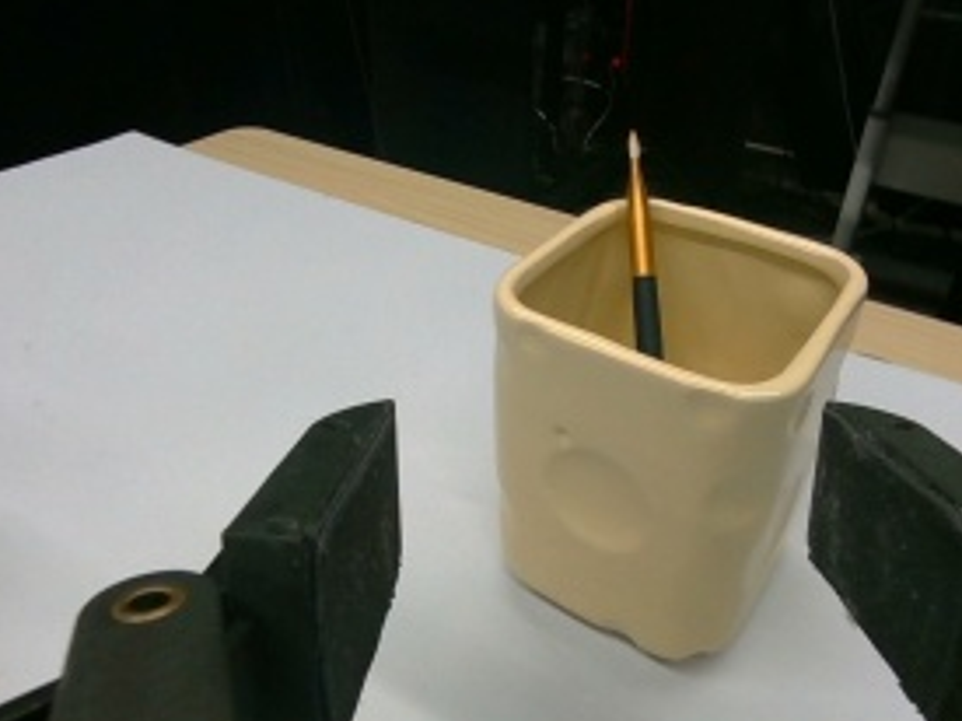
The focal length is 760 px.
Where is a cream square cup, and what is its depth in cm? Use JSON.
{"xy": [652, 453], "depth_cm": 18.0}
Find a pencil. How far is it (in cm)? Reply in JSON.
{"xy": [641, 257], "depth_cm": 23.0}
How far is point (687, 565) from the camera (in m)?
0.20
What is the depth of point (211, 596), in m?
0.07
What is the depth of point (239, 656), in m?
0.07
